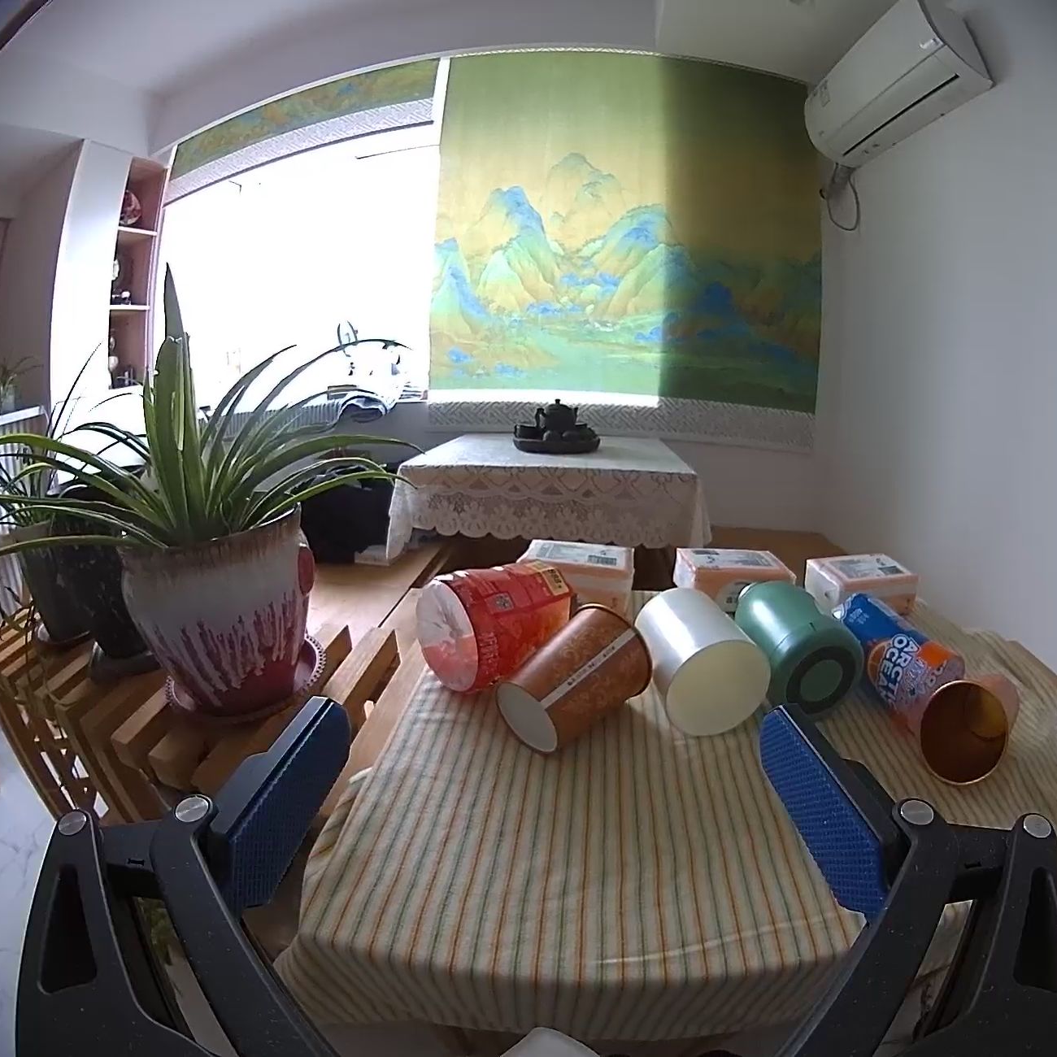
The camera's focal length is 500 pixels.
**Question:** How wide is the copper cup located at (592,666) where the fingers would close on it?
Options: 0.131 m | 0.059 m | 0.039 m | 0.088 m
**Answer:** 0.059 m

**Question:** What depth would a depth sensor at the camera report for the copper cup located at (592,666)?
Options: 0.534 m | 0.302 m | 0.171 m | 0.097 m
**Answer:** 0.302 m

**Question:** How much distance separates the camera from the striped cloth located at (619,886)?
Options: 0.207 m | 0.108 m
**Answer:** 0.207 m

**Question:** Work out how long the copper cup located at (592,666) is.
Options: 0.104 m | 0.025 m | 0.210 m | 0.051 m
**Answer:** 0.104 m

